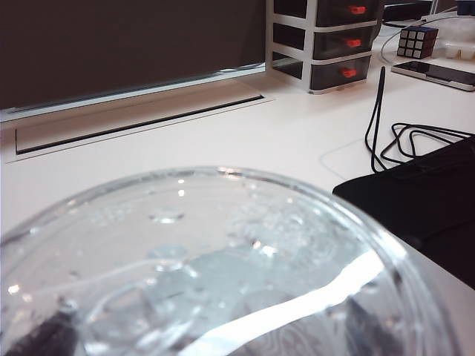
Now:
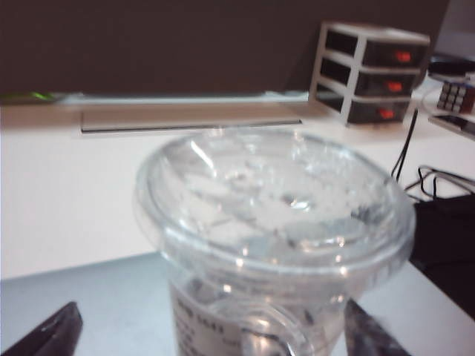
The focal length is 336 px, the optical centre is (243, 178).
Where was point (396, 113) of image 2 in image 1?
[359, 70]
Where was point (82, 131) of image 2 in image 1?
[17, 152]
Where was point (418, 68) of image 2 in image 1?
[375, 18]
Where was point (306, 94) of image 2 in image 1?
[263, 65]
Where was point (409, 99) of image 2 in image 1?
[369, 52]
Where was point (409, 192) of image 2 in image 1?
[387, 154]
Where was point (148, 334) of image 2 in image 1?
out of view
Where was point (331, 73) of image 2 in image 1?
[285, 39]
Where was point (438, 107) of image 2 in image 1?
[398, 54]
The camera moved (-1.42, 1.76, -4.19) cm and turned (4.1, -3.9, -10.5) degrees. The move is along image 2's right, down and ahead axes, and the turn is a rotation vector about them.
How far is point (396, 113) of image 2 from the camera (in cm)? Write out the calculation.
Same point in image 1: (359, 70)
Lens distortion: small
With the camera's turn undone = (359, 70) rotated by (-4.1, 3.9, 10.5) degrees = (399, 118)
Disparity in y = 118 - 113 = 5 px, too small to triangulate
Depth ~ 63.6 cm
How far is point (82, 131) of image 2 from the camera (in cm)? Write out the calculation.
Same point in image 1: (17, 152)
Lens distortion: small
With the camera's turn undone = (17, 152) rotated by (-4.1, 3.9, 10.5) degrees = (56, 140)
Disparity in x = 56 - 82 = -26 px
Pixels from centre = 56 - 243 = -187 px
Depth = (focal length * move right - pixels from centre * move ahead) / disparity = (336 * (-1.42) - (-187) * (-4.19)) / (-26) = (-477.12 - 783.53) / (-26) = -1260.65 / (-26) = 48.5 cm
